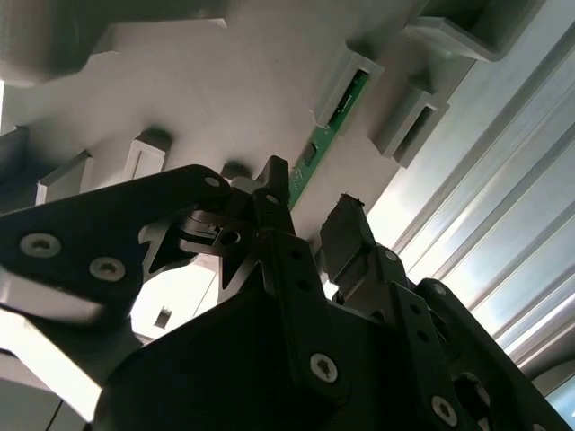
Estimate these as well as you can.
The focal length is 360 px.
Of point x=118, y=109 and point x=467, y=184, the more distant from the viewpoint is point x=467, y=184.
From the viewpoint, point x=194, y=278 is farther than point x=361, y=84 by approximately 96 millimetres.
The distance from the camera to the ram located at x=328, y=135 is 172 millimetres.
